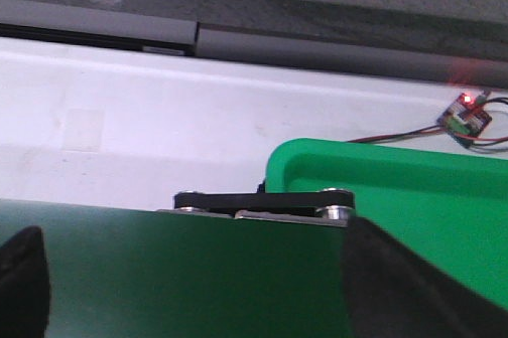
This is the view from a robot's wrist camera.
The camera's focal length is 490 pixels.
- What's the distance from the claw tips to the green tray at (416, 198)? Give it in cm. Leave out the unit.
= 34.4
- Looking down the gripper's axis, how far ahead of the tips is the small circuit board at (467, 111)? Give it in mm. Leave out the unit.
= 330
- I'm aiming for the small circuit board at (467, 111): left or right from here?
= right
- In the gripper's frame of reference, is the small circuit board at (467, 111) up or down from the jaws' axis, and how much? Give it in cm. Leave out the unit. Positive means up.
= -7.5
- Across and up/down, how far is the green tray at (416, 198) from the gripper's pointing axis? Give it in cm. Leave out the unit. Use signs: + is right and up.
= [17.9, -12.9]
